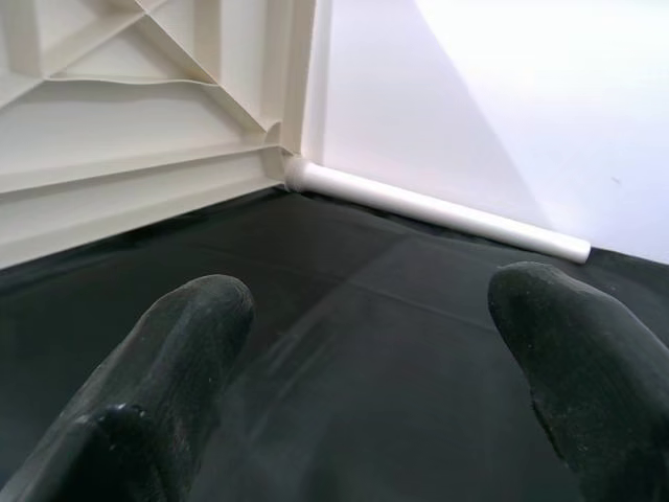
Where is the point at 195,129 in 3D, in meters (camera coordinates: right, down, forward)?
(-0.145, -0.121, 0.436)

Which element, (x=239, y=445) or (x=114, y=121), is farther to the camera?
(x=114, y=121)

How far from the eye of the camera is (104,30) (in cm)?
32.6

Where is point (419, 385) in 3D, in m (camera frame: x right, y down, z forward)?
(0.044, 0.073, 0.219)

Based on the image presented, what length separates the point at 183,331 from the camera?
0.071 m

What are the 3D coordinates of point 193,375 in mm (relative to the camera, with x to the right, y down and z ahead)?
(-24, 22, 70)

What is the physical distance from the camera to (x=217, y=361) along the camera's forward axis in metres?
0.080

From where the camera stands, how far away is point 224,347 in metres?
0.083

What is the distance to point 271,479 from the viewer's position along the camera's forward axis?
163mm

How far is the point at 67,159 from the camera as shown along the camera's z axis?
33.2cm

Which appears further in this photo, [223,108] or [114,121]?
[223,108]

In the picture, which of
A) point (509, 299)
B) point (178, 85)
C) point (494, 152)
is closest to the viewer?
point (509, 299)

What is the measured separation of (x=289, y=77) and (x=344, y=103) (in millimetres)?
85

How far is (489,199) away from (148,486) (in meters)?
0.525

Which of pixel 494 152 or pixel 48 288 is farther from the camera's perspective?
pixel 494 152

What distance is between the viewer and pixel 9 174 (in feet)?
0.985

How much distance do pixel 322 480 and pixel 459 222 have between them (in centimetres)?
38.4

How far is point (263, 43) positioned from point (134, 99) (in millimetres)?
193

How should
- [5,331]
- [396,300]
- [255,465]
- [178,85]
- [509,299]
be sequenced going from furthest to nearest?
1. [178,85]
2. [396,300]
3. [5,331]
4. [255,465]
5. [509,299]

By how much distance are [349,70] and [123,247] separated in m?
0.387

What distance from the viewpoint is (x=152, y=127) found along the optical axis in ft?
1.283

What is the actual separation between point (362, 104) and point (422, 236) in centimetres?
22.9

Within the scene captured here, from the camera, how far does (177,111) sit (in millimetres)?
410
